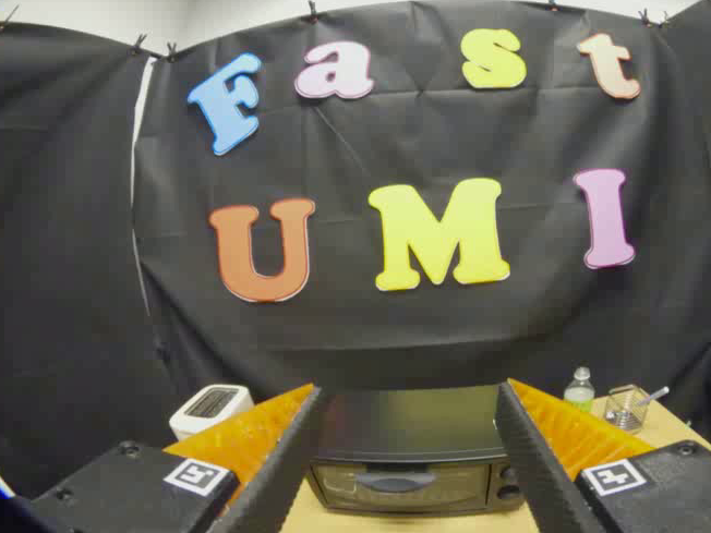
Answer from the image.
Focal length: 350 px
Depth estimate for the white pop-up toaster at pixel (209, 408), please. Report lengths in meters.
Roughly 0.63 m from the viewpoint.
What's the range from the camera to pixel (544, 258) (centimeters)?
Depth: 80 cm.
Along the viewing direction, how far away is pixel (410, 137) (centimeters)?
Approximately 85 cm.
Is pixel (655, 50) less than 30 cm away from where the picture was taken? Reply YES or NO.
NO
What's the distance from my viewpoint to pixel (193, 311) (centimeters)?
About 95 cm.
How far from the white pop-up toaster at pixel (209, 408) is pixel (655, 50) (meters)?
Close to 1.78 m.
